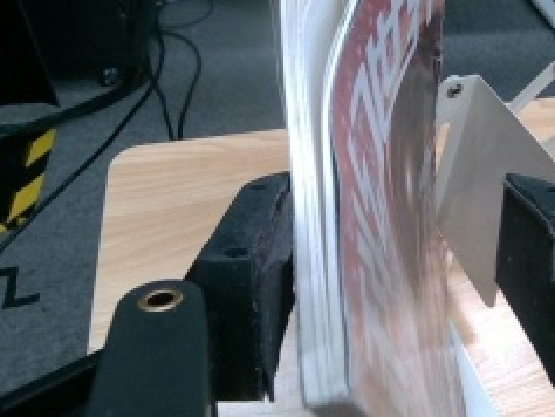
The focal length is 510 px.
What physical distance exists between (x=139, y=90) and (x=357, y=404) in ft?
4.974

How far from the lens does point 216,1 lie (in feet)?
5.874

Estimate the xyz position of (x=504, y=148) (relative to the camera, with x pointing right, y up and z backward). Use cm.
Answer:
(12.0, 3.1, -25.4)

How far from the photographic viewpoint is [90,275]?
110.8 centimetres

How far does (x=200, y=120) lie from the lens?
4.591 feet

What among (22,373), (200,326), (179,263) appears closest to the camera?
(200,326)

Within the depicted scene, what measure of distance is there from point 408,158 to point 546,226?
0.128m

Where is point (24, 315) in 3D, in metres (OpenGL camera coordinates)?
(-0.482, -0.204, -1.060)

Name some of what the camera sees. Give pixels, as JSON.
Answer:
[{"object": "magazine", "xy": [387, 195]}]

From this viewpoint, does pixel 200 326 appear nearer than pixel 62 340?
Yes

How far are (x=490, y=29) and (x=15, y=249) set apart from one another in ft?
5.026

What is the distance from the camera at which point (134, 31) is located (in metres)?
1.492

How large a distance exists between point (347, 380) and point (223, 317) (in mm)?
20

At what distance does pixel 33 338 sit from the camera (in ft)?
3.372

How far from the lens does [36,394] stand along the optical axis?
6.6 cm

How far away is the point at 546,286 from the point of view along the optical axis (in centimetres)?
7.9

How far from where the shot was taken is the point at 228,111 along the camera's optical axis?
4.649 ft

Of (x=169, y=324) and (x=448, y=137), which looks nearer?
(x=169, y=324)
